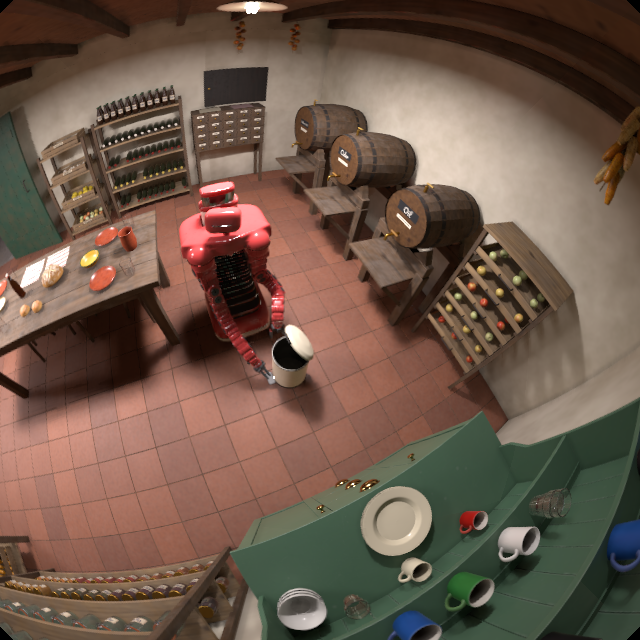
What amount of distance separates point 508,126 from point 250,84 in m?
2.950

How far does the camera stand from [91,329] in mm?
1828

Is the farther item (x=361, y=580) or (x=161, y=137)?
(x=161, y=137)

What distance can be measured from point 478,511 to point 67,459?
103.74 inches

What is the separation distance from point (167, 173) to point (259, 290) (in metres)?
2.240

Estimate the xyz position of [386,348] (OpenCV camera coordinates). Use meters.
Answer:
(0.559, 0.240, 2.190)

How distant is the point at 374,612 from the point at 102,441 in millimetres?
2008

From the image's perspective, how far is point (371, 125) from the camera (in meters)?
2.351

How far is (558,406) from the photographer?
1276 millimetres

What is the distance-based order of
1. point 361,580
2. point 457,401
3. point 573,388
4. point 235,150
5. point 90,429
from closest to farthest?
1. point 361,580
2. point 573,388
3. point 90,429
4. point 457,401
5. point 235,150

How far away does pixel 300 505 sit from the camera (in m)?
1.290

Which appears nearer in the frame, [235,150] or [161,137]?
[161,137]

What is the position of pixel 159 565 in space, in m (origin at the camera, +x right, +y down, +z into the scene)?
(-1.065, 1.629, 0.995)

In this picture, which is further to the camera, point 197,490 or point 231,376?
point 231,376

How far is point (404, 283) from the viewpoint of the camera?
2.652 metres

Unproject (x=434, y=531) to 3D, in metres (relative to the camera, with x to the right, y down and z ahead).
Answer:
(0.438, 0.809, 0.729)

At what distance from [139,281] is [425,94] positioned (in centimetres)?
263.7

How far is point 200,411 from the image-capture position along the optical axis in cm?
168.0

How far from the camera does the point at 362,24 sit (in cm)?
154.2

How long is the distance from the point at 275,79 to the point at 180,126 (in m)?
1.372

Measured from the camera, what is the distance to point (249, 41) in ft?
6.014

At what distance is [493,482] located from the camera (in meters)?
0.847

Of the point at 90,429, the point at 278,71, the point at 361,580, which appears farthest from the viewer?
the point at 278,71
